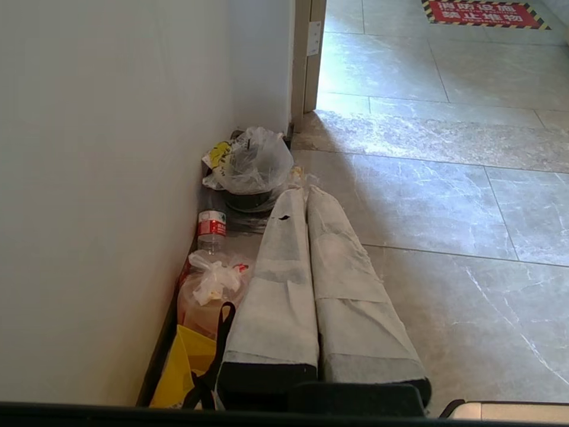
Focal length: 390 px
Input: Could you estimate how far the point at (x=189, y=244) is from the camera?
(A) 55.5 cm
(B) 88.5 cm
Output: B
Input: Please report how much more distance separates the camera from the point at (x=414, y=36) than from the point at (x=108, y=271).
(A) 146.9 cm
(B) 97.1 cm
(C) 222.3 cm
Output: A
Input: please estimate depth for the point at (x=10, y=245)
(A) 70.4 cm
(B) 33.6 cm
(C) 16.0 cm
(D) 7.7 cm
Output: B
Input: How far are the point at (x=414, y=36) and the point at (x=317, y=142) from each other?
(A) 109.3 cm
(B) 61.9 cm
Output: A
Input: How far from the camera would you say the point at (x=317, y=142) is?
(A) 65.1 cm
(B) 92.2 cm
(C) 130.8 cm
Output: C
